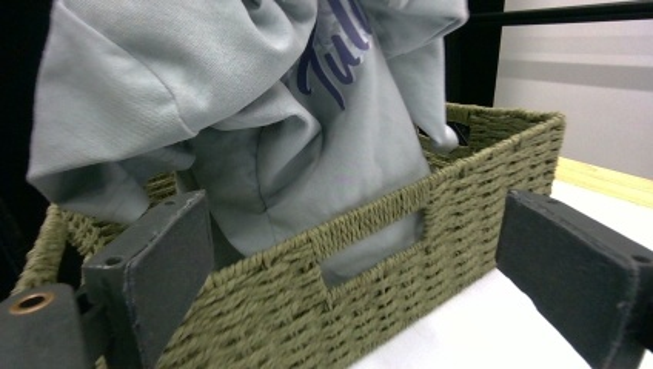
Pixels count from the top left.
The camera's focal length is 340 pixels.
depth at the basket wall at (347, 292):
21 centimeters
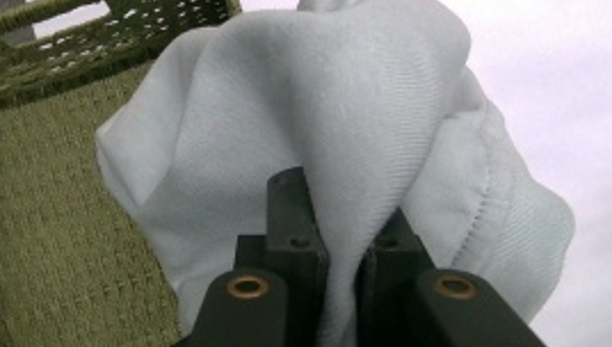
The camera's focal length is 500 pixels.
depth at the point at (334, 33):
9 centimeters
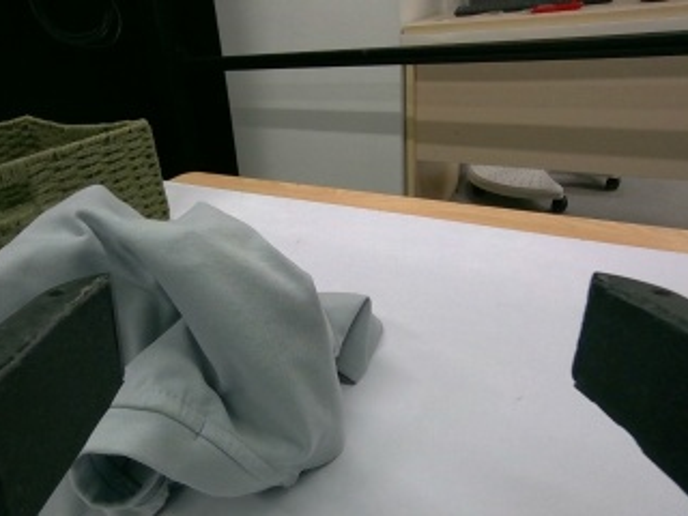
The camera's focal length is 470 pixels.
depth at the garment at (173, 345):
20 centimeters
